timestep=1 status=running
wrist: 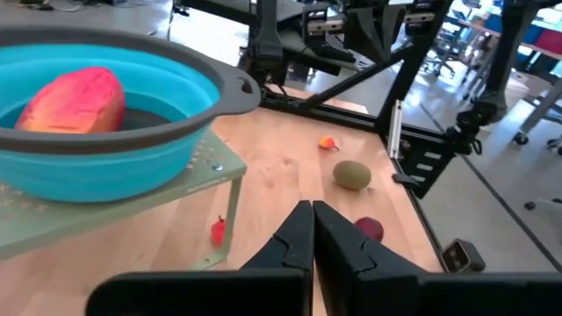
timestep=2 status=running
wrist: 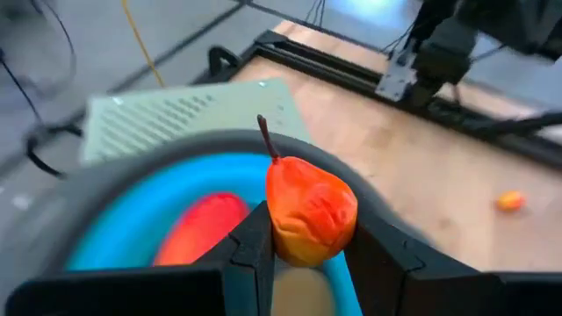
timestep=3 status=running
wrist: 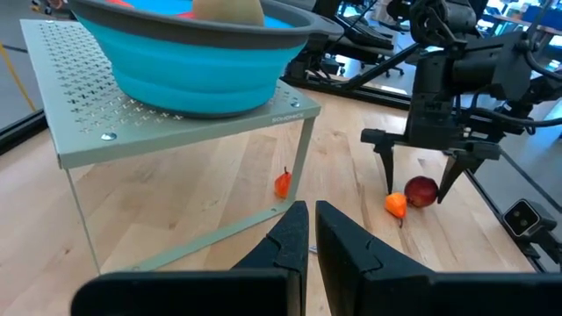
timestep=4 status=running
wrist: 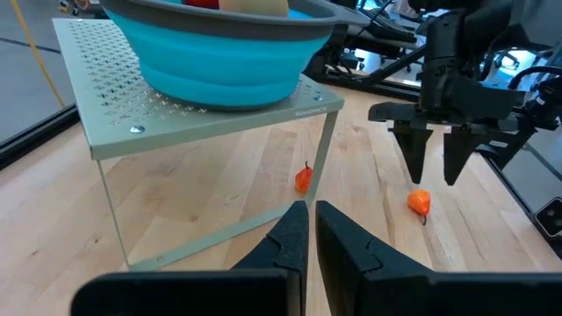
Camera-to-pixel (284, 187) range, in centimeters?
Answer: 40.0 cm
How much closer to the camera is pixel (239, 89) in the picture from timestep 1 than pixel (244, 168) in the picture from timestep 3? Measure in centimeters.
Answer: 20.5 cm
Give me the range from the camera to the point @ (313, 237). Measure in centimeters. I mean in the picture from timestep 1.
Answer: 7.8 cm
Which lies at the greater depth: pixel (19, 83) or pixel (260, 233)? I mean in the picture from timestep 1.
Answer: pixel (260, 233)
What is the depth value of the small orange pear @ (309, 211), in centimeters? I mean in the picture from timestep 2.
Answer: 8.2 cm
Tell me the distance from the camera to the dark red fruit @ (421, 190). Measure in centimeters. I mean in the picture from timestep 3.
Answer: 41.8 cm
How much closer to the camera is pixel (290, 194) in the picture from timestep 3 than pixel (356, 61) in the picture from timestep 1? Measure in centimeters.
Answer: 67.5 cm
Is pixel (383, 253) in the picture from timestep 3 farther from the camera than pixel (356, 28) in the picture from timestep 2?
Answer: no
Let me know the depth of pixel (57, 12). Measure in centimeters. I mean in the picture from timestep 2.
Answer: 223.0 cm
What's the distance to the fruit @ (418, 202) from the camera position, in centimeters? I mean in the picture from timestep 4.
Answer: 39.3 cm
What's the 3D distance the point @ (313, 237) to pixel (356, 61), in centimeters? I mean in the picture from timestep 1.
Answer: 108.5 cm
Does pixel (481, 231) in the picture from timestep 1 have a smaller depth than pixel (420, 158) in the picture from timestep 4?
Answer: no
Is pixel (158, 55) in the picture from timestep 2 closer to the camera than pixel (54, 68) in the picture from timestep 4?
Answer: yes
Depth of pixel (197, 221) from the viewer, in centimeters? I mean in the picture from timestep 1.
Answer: 40.4 cm
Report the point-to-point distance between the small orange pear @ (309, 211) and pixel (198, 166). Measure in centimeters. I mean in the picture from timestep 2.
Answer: 14.2 cm
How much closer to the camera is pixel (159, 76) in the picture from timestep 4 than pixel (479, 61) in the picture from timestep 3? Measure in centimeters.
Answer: 11.6 cm
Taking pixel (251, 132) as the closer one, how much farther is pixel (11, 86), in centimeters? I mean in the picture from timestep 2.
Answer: 148.2 cm
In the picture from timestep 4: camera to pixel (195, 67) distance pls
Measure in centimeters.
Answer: 19.1 cm
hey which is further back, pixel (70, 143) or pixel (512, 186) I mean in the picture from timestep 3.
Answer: pixel (512, 186)
